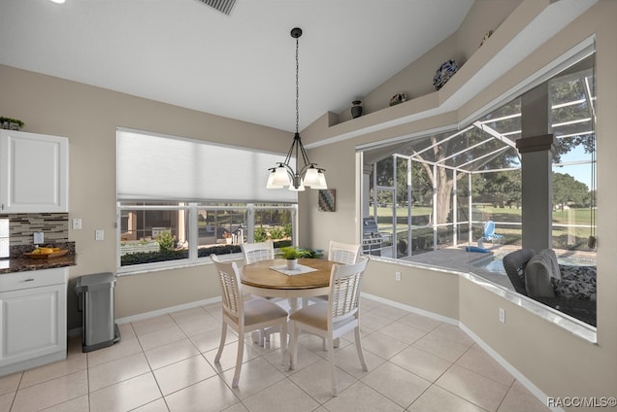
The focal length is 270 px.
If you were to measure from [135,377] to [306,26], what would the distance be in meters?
3.61

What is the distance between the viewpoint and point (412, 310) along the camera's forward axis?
11.8ft

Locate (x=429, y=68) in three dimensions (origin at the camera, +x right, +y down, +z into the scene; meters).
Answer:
(1.54, -1.74, 3.42)

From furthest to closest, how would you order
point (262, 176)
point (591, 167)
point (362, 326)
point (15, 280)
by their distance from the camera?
point (262, 176) > point (362, 326) > point (15, 280) > point (591, 167)

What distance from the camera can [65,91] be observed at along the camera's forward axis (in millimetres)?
2928

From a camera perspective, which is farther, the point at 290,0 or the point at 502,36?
the point at 290,0

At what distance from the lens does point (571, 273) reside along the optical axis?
1.91 m

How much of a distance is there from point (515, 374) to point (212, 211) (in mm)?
3883

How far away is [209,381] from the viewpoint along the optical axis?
2.17 m

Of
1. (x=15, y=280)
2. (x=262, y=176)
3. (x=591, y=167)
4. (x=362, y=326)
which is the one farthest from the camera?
(x=262, y=176)

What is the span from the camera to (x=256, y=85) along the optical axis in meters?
3.55

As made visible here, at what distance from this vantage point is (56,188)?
104 inches

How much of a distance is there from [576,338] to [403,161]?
8.93 ft

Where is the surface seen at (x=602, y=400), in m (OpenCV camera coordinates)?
(1.69, 1.12, 1.54)

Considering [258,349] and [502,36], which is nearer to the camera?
[502,36]

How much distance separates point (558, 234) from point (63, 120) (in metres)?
4.76

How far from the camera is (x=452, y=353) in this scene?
2.58 m

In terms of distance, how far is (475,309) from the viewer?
2818 millimetres

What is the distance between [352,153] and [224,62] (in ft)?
7.29

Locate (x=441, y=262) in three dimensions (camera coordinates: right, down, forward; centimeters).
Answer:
(172, 73, 345)

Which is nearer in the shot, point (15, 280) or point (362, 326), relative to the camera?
point (15, 280)

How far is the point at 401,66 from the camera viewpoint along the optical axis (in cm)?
365

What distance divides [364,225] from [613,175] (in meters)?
2.89
